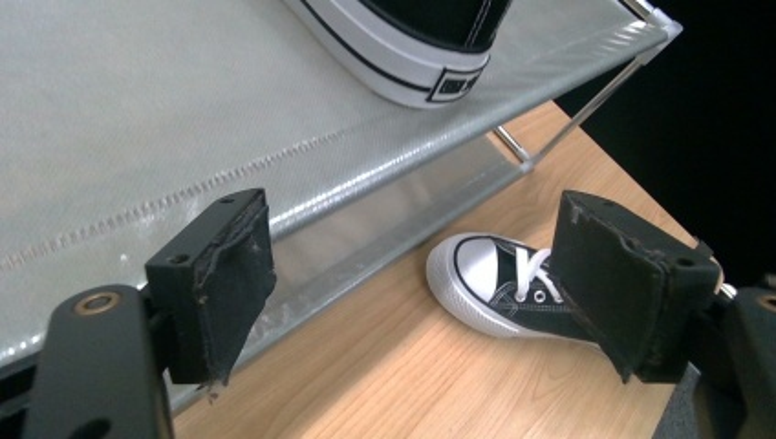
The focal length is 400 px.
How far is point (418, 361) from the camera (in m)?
0.320
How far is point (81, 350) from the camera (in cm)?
5.7
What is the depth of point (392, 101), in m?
0.173
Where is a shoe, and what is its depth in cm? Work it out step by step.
Position in the image: (491, 286)
Edges: (507, 335), (511, 240)
Size in pixels = √((511 - 507)² + (335 - 240)²) = 95 px
Physical size ≈ 8.1 cm
Depth = focal length × physical size / size in pixels = 400 × 8.1 / 95 = 34.1 cm
